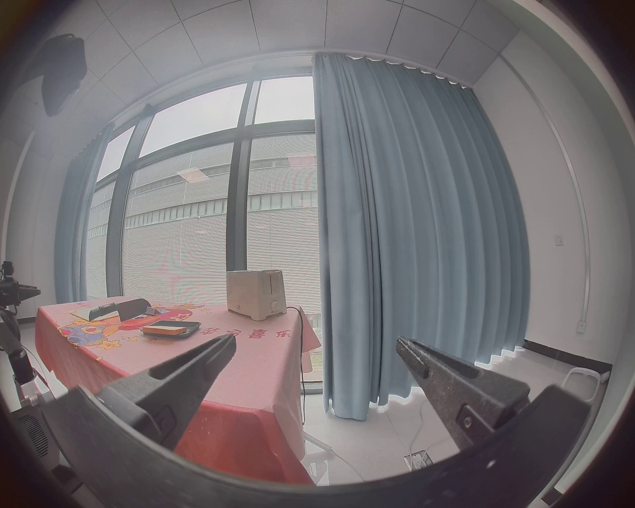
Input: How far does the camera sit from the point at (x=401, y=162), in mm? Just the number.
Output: 783
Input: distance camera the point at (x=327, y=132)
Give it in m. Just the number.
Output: 0.834
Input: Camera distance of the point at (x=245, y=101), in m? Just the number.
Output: 0.992
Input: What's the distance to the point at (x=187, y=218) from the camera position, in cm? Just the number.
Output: 103.1
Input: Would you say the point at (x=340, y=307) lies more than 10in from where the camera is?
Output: yes
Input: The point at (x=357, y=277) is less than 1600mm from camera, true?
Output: yes
